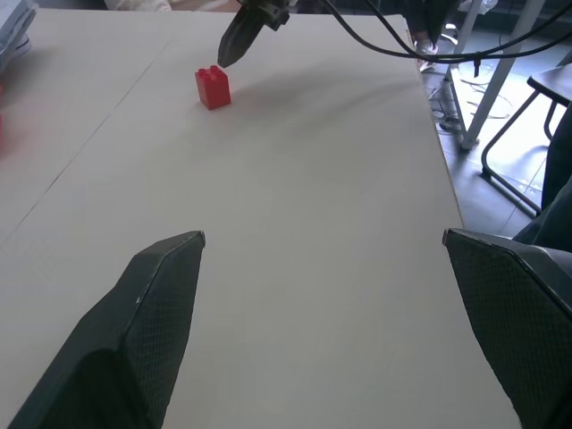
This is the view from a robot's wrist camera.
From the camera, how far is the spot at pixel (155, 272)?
The depth of the spot at pixel (155, 272) is 7.0 centimeters.
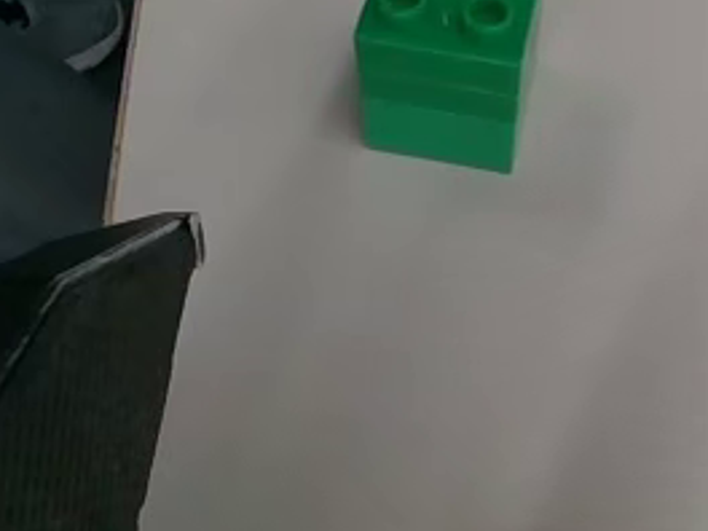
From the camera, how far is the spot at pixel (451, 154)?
The depth of the spot at pixel (451, 154) is 21.4 centimeters.
